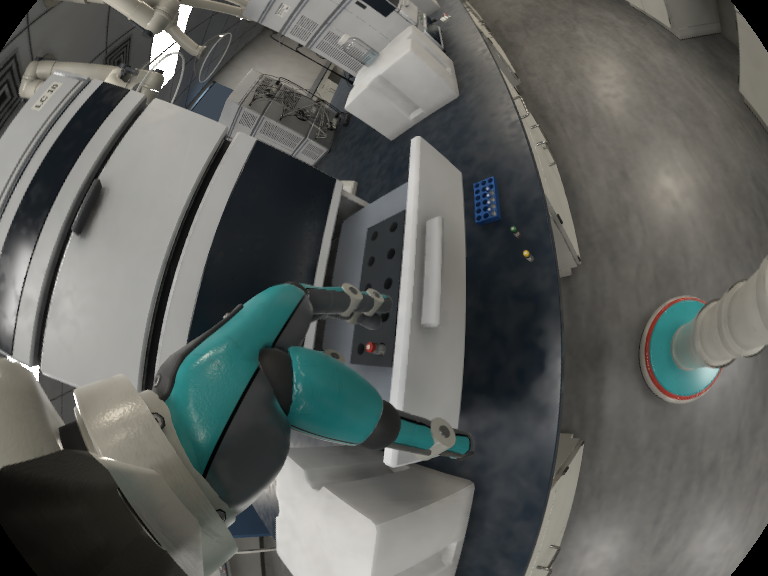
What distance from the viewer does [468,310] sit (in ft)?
1.826

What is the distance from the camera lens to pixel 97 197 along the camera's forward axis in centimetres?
18.2

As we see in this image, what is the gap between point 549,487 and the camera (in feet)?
1.028

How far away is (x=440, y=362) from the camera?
0.273 m

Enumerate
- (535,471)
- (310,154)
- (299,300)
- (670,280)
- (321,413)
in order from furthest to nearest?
(310,154), (670,280), (535,471), (299,300), (321,413)

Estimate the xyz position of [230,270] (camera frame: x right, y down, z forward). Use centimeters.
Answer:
(-19.0, -2.2, 30.0)

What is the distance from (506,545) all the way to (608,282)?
3.597 ft

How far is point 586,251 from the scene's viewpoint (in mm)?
1023

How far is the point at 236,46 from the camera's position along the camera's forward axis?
3249 millimetres

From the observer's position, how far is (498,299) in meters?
0.508

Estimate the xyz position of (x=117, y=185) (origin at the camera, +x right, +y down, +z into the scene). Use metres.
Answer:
(-0.328, -0.126, 0.201)

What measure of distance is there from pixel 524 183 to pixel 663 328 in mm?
763

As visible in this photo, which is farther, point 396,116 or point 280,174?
point 396,116

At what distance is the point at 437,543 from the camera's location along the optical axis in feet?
1.051

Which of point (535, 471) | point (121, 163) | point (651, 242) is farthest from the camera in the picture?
point (651, 242)

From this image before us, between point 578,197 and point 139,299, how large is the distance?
1.620 m

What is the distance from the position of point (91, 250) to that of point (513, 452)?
0.689m

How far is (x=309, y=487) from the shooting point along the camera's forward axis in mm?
391

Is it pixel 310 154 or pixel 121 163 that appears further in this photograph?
pixel 310 154

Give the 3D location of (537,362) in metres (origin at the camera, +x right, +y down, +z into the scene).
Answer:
(0.269, 0.130, 0.411)

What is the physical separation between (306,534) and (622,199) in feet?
5.482

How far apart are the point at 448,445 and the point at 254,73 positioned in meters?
2.114

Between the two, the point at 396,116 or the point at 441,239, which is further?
the point at 396,116
